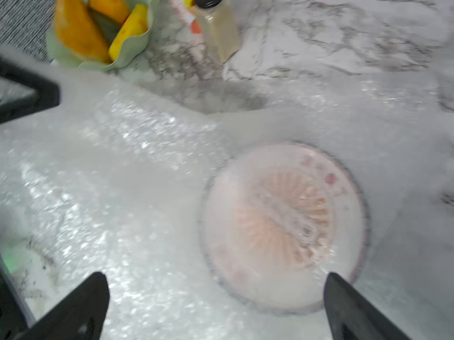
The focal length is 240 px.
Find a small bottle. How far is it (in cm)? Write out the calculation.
Location: (214, 14)
Edge pixels: (198, 24), (232, 12)
Apparent size = sqrt((232 - 198)^2 + (24 - 12)^2) = 36 px
Real size ≈ 5.1 cm
Distance from the camera = focal length * real size / apparent size = 240 * 5.1 / 36 = 34.0 cm
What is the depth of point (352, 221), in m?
0.27
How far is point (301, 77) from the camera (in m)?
0.35
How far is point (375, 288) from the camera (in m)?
0.24
